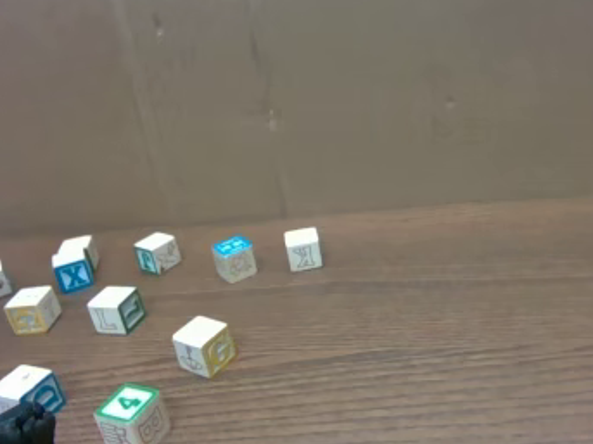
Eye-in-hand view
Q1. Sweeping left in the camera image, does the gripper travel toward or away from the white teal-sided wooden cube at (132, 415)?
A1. toward

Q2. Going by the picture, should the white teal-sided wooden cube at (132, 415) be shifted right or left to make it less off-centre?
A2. right

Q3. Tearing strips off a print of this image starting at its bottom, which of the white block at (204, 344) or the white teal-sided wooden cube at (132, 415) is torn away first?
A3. the white teal-sided wooden cube

